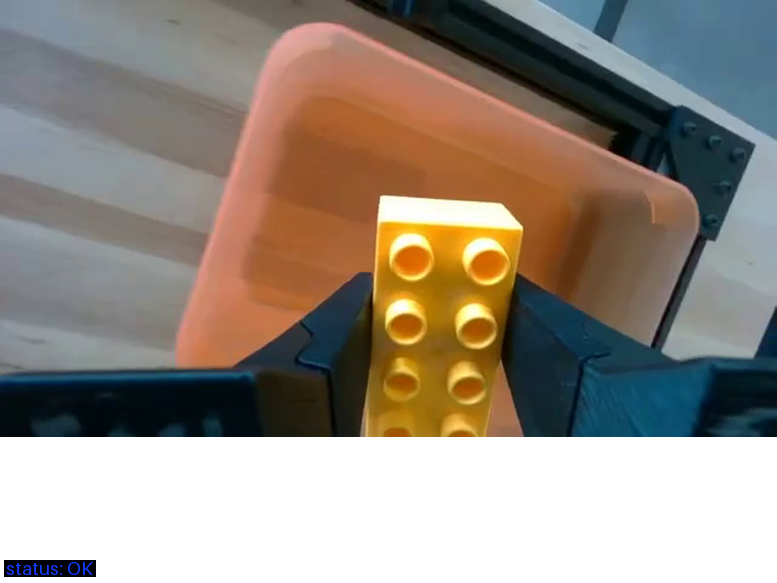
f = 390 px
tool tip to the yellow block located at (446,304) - 0.8 in
